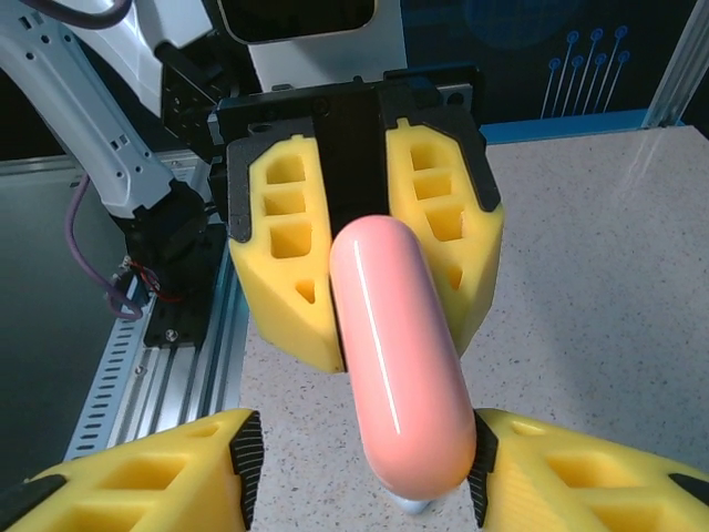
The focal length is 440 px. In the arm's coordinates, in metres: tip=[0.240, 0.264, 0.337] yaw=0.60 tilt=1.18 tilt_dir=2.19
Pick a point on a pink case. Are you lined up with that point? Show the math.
Pink case: pixel (412, 401)
Spot straight below the gripper: (362, 431)
Gap right in the picture ≈ 0.009 m
Gap up in the picture ≈ -0.004 m
Picture right, in the arm's axes = (cos(yaw), sin(yaw)) = (cos(0.60), sin(0.60)) = (0.825, 0.565)
Picture up, in the arm's axes = (-sin(yaw), cos(yaw)) = (-0.565, 0.825)
Move = gap right · picture right + gap up · picture up = 0.009 · (0.825, 0.565) + (-0.004) · (-0.565, 0.825) = (0.010, 0.002) m
Target = tip + move = (0.240, 0.264) + (0.010, 0.002) = (0.250, 0.266) m
Distance to move = √(0.010² + 0.002²) = 0.010 m
Lined up (within 0.02 m)? 0.010 < 0.02, so yes
